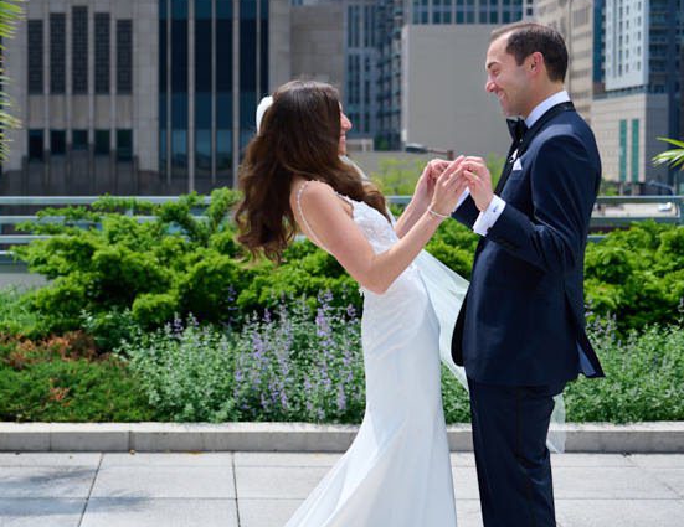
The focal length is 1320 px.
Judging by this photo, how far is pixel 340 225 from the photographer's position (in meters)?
4.86

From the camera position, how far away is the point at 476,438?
506 centimetres

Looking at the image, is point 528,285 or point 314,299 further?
point 314,299

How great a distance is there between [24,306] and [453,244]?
3932 millimetres

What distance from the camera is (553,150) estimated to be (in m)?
4.62

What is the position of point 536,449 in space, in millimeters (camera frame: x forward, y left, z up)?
(4858, -706, -675)

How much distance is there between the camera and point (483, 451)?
4931 mm

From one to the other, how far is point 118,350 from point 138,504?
3.39 meters

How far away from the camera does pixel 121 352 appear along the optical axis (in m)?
10.4

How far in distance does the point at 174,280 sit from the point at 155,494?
134 inches

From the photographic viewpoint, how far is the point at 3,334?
11.0m

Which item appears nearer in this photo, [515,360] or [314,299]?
[515,360]

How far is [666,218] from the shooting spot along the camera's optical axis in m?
15.7

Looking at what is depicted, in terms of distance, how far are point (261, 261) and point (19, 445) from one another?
138 inches

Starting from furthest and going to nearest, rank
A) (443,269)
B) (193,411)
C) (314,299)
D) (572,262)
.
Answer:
(314,299), (193,411), (443,269), (572,262)

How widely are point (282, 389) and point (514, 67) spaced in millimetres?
4647

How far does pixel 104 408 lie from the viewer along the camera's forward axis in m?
8.96

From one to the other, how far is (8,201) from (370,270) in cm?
1119

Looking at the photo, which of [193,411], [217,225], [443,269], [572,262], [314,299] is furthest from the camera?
[217,225]

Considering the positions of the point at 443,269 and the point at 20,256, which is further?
the point at 20,256

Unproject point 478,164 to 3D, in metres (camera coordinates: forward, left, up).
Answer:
(4.44, -0.46, 0.33)

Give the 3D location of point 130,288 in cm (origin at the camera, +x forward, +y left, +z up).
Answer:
(1093, 176, -21)

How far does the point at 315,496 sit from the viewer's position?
5118 mm
